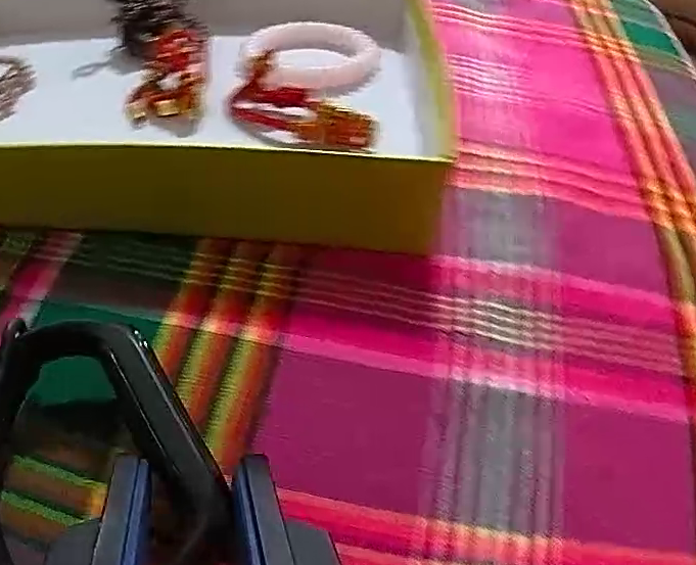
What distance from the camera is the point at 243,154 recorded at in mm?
152

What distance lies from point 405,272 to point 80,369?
0.090m

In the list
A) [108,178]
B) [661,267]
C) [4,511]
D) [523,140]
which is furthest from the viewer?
[523,140]

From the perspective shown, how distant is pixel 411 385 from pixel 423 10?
14.6 cm

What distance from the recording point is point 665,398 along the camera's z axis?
15.2 cm

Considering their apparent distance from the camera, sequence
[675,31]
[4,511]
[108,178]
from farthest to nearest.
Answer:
[675,31], [108,178], [4,511]

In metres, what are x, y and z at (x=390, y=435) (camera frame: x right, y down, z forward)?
(0.010, 0.034, 0.140)

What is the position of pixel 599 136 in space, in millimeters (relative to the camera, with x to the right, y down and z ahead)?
(102, -57, 231)

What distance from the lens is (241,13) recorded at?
0.263 metres

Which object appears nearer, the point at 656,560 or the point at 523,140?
the point at 656,560

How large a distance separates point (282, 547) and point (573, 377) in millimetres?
96

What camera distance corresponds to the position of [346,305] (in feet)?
0.537

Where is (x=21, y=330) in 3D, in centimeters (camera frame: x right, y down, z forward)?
(-7.1, 1.0, 12.4)

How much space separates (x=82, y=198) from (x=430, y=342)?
0.335 ft

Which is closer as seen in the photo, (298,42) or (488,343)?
(488,343)

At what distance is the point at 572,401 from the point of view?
0.492 feet

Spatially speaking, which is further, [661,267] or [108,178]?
[661,267]

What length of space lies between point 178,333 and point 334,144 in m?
0.085

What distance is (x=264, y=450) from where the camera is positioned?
0.440 feet

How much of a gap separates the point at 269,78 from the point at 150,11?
63 mm

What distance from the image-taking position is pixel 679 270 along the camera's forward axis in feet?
0.603

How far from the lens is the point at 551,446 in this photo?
0.141 meters

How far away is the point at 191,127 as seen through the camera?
0.210 meters
